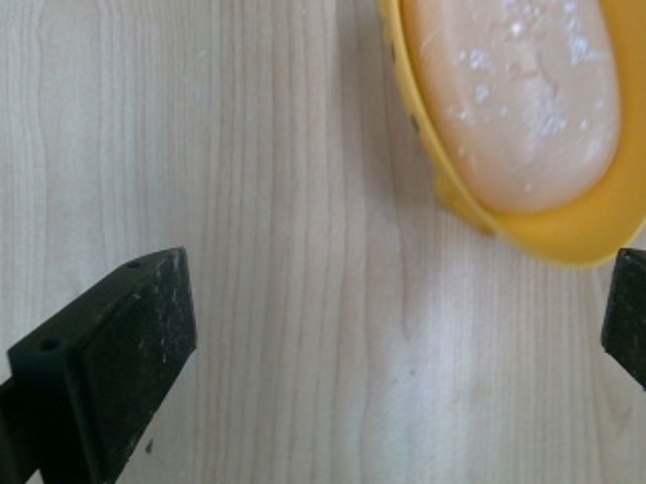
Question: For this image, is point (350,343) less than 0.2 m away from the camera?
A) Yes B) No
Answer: A)

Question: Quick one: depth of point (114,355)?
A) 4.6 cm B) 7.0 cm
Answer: B)

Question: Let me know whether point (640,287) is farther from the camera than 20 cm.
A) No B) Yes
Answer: A)

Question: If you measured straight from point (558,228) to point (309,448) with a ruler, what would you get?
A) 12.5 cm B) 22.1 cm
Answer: A)

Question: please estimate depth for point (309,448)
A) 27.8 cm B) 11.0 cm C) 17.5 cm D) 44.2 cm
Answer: C)

